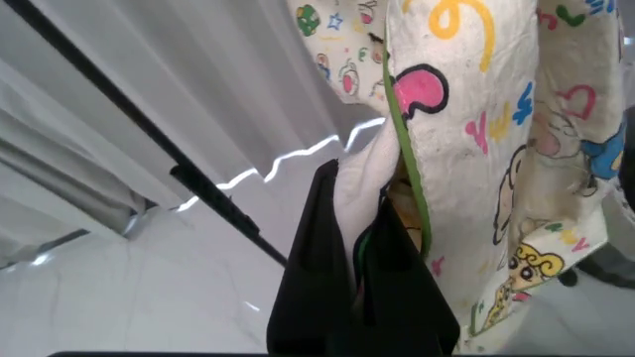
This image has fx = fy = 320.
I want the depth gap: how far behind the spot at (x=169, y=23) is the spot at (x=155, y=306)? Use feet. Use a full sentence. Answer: From the camera, the spot at (x=155, y=306) is more distant than the spot at (x=169, y=23) by 1.2 ft.
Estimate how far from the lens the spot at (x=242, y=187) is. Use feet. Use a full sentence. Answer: Relative to the camera, the spot at (x=242, y=187) sits at a depth of 5.2 ft.
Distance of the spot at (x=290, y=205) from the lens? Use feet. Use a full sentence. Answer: The spot at (x=290, y=205) sits 4.7 ft from the camera.
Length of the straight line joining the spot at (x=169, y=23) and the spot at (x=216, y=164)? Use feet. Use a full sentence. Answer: Going straight from the spot at (x=169, y=23) to the spot at (x=216, y=164) covers 2.2 ft.
